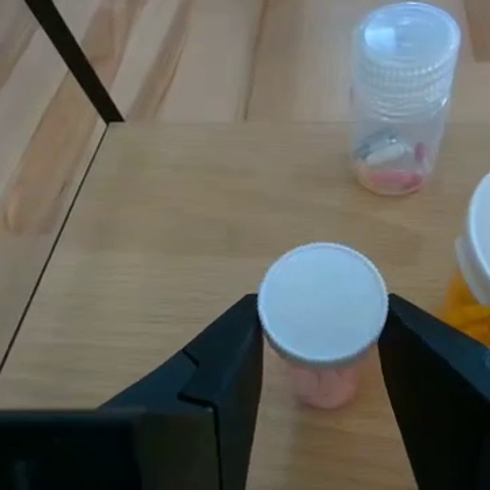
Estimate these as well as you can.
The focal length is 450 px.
The straight-line distance between the gripper tips and the small pink bottle at (323, 324) is 2.1cm.
